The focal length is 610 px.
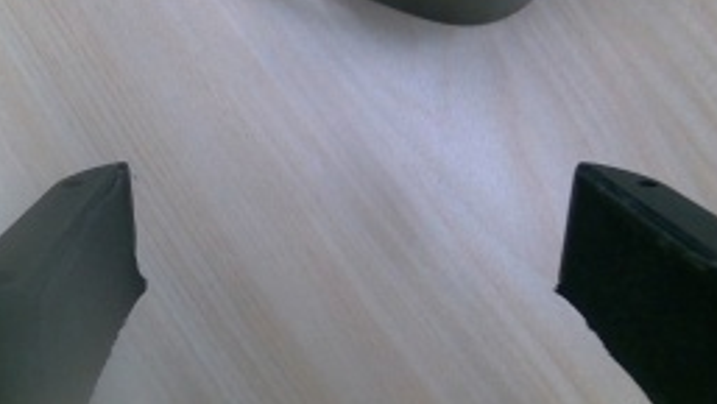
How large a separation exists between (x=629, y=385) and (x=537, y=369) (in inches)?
1.10

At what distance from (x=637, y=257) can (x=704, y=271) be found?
0.012m

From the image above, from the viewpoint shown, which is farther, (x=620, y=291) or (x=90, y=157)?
(x=90, y=157)

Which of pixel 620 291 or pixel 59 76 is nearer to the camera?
pixel 620 291

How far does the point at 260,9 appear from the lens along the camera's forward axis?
17.0 cm

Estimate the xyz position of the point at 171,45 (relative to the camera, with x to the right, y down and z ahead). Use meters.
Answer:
(-0.054, -0.045, 0.168)

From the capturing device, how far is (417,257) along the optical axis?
7.08 inches

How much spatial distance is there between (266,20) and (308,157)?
41 mm

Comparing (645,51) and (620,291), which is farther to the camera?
(645,51)

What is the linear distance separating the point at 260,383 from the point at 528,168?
0.099 metres

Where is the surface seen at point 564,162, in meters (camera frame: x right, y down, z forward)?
(0.059, -0.012, 0.183)

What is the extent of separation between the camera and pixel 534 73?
0.592ft

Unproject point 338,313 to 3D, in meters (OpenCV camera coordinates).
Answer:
(-0.006, 0.032, 0.178)

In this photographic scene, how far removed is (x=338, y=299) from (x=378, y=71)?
67 mm

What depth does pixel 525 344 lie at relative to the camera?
18.5 cm

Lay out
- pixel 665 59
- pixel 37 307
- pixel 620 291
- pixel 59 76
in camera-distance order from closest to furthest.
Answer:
pixel 37 307, pixel 620 291, pixel 59 76, pixel 665 59

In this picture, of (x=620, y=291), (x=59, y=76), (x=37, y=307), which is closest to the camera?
(x=37, y=307)

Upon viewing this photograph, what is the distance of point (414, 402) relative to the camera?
0.182 metres

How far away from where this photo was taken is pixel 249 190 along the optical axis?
0.173 m

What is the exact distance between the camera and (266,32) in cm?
17.0

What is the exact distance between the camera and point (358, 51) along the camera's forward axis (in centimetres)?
17.4

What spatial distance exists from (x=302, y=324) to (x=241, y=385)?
25 millimetres

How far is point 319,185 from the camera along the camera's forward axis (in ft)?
0.574
